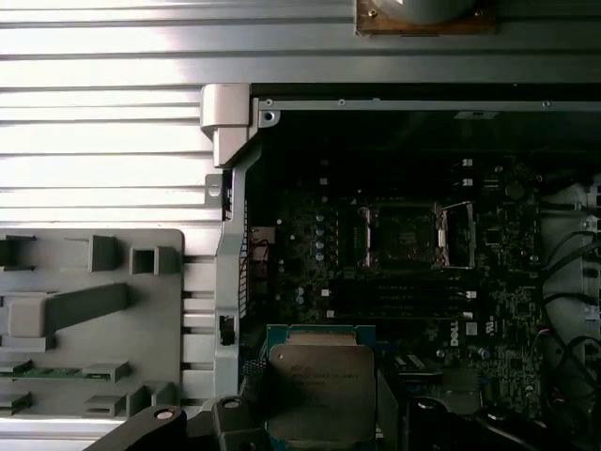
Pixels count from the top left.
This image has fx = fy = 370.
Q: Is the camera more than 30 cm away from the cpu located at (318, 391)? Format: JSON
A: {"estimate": false}
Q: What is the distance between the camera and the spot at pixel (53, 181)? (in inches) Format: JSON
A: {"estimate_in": 17.0}
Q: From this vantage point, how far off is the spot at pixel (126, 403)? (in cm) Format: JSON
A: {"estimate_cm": 40.4}
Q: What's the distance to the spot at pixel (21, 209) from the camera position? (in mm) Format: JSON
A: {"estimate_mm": 432}
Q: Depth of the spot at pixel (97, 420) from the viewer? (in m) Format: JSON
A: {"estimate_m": 0.405}
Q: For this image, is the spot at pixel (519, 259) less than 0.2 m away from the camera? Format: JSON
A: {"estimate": false}
